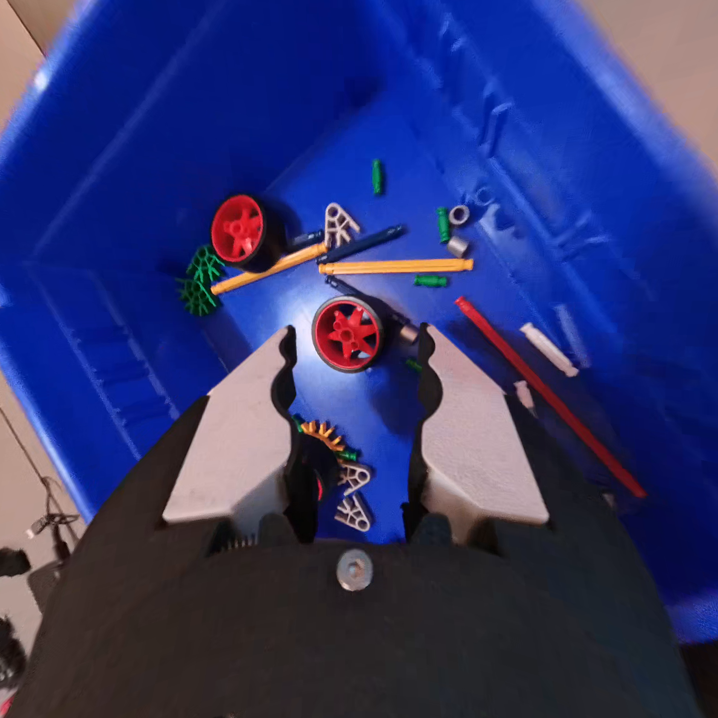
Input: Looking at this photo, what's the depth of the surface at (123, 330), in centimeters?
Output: Somewhere near 17.1 cm.
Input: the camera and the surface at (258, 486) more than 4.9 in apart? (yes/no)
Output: no
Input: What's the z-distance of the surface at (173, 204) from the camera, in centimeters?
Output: 16.6 cm, roughly.
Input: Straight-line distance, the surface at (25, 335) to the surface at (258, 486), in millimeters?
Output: Looks like 149 mm.
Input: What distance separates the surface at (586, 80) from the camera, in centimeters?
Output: Maybe 6.3 cm.
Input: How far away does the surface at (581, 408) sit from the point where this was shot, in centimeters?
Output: Depth: 15.5 cm.
